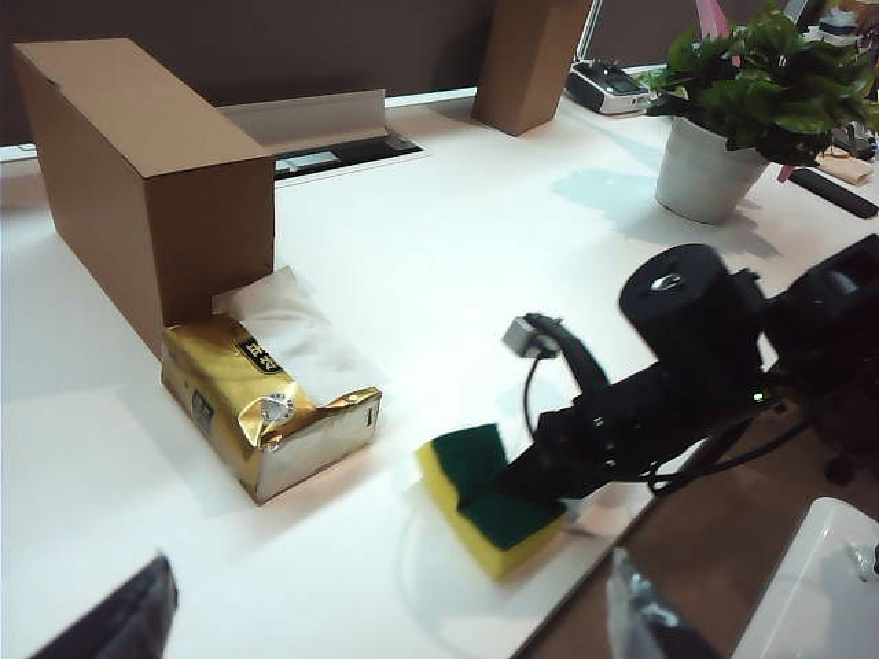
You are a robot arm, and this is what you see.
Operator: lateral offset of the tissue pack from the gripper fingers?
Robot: left 12.2 centimeters
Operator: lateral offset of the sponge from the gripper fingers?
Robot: right 4.1 centimeters
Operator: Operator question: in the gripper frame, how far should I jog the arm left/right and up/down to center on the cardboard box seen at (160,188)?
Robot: left 17.7 centimeters, down 3.3 centimeters
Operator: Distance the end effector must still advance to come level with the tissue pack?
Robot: roughly 26.6 centimeters
